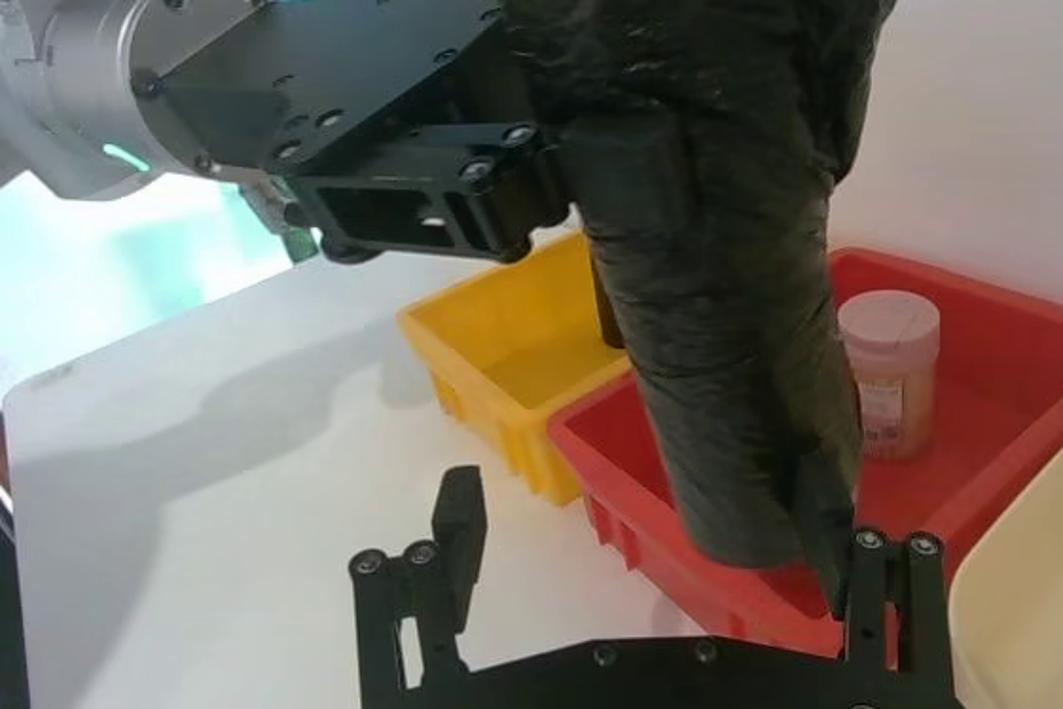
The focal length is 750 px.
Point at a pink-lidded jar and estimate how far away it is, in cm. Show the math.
Position in the image: (891, 327)
Endpoints: (890, 290), (890, 459)
Size in the image = 459 − 290 = 169 px
Physical size ≈ 9.0 cm
Distance from the camera = focal length × physical size ÷ size in the image = 750 × 9.0 ÷ 169 = 39.9 cm
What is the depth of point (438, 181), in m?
0.12
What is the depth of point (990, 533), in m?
0.26
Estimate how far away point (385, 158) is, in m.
0.14
